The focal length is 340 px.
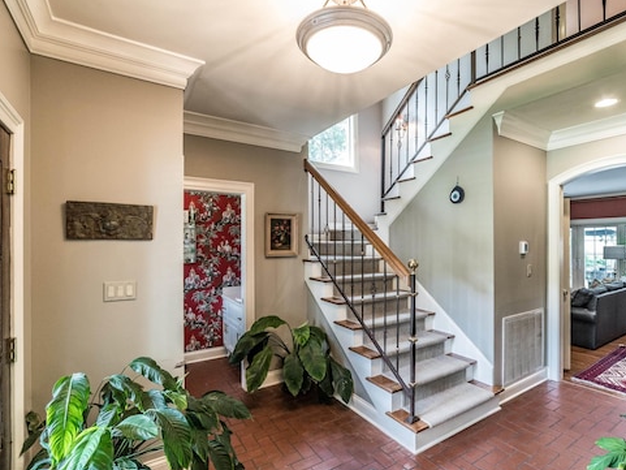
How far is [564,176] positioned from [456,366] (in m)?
2.30

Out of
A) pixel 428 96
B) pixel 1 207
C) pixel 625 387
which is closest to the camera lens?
pixel 1 207

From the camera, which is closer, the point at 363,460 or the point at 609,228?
the point at 363,460

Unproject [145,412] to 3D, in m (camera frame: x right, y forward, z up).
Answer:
(-0.70, 1.52, -0.75)

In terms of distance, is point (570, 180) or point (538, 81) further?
point (570, 180)

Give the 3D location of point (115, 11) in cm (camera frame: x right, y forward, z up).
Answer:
(-98, 187, 112)

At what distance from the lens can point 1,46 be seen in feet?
5.23

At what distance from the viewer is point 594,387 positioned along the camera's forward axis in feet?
10.2

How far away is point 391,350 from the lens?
286cm

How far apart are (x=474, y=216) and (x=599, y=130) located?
153 centimetres

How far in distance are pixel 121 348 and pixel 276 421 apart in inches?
53.2

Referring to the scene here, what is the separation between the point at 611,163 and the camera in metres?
3.01

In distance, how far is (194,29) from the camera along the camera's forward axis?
1975 mm

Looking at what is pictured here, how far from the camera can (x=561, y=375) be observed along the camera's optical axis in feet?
10.9

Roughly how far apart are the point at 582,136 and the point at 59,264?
4.40m

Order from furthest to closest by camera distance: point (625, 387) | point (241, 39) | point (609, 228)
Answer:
point (609, 228) → point (625, 387) → point (241, 39)

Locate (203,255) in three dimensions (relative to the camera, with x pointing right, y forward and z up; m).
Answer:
(-1.44, 4.82, -0.29)

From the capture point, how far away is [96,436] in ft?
4.02

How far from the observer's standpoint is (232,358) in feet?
10.5

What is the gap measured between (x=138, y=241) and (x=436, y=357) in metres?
2.67

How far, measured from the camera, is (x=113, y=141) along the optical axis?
84.8 inches

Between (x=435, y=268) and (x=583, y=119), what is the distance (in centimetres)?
199

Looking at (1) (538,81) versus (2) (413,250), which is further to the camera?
(2) (413,250)
